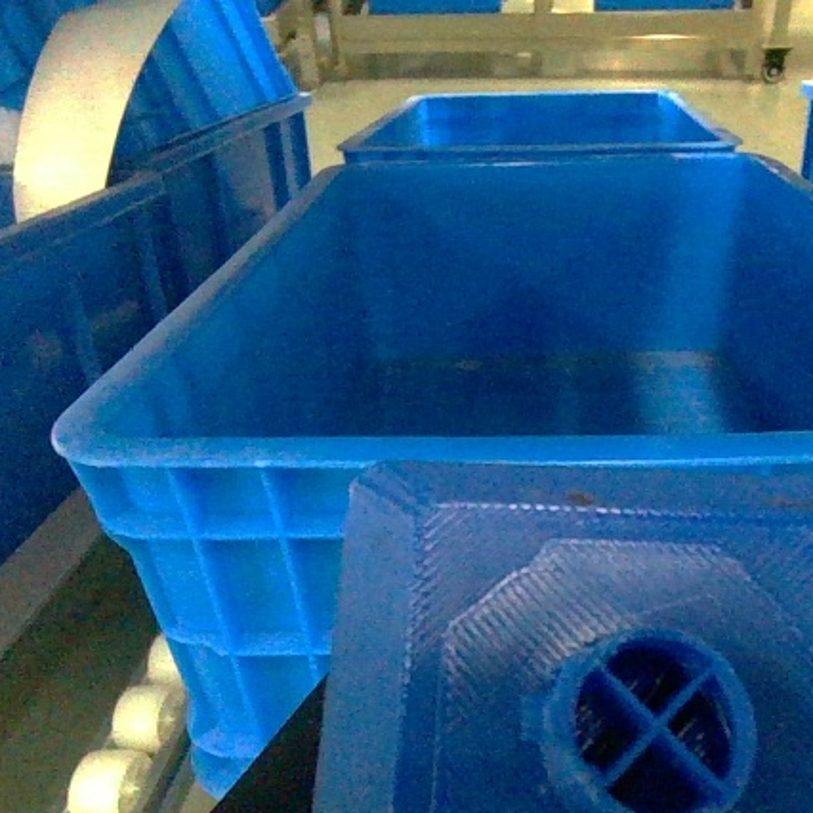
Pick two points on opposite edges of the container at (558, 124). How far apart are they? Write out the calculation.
True size ≈ 32.1 cm
Edges: (363, 131), (706, 120)
Size in pixels = √((706 - 363)² + (131 - 120)²) = 343 px
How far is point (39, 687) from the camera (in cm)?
35.7
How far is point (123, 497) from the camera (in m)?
0.222
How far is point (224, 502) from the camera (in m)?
0.216
